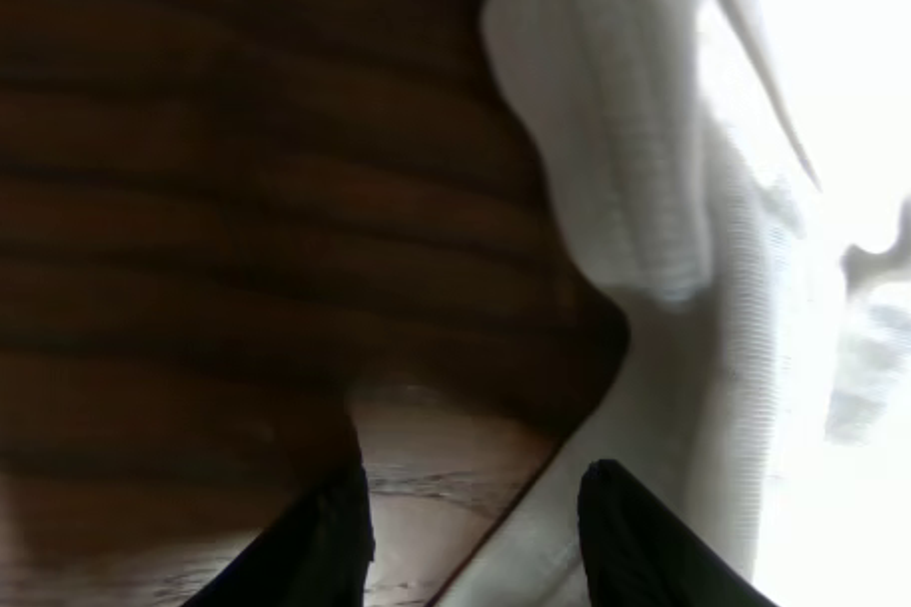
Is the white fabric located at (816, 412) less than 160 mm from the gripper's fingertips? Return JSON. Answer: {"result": true}
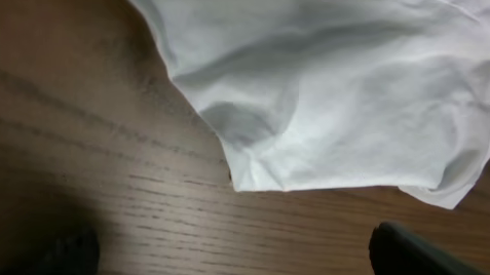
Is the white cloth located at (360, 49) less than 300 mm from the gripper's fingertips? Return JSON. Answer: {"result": true}
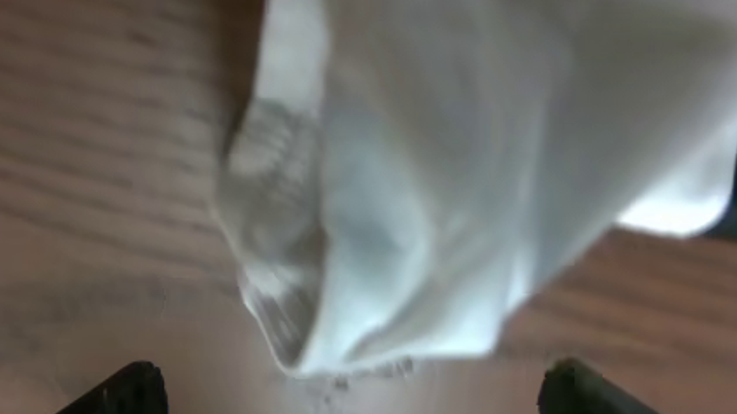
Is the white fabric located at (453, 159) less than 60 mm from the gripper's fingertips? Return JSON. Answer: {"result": true}
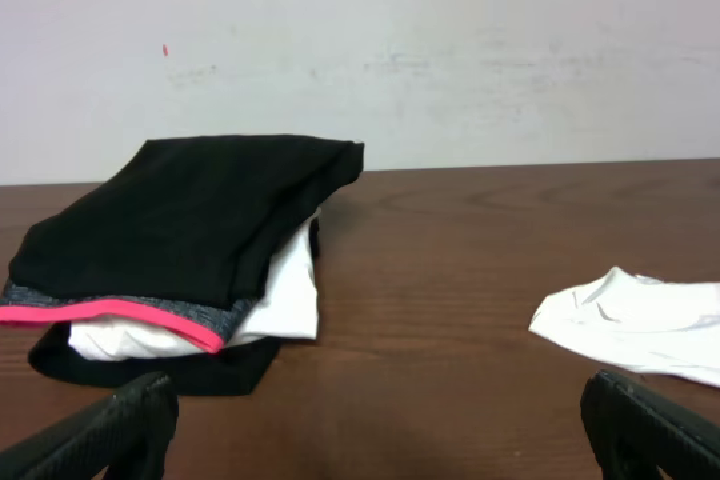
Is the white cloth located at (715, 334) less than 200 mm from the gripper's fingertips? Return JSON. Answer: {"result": false}
